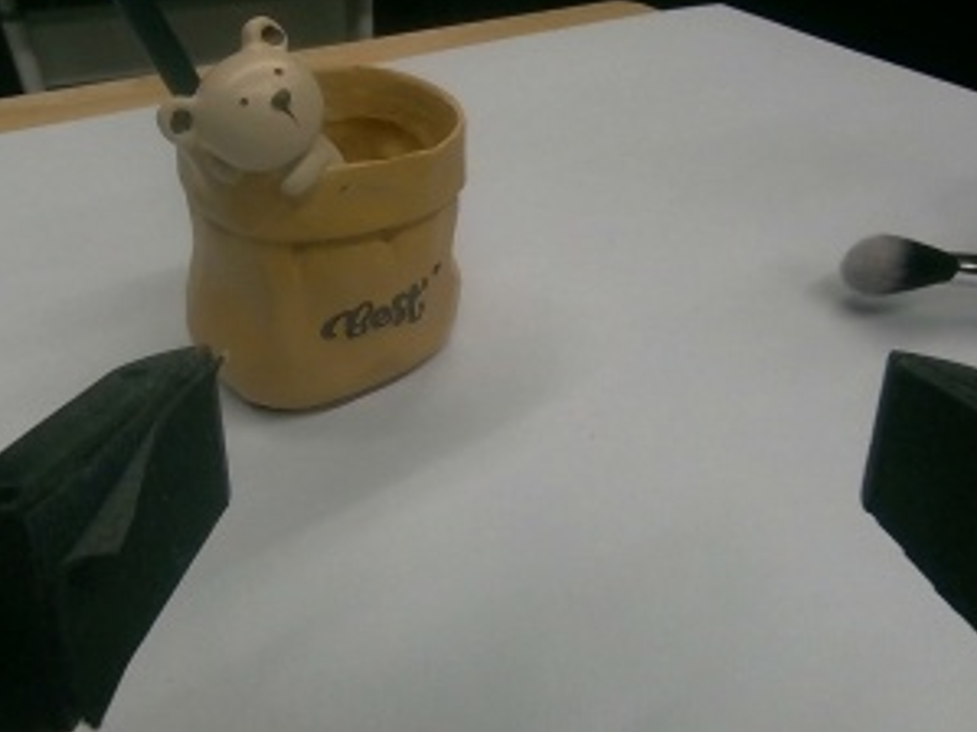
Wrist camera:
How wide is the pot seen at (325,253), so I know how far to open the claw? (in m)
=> approx. 0.071m
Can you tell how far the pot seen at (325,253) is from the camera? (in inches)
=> approx. 7.1in
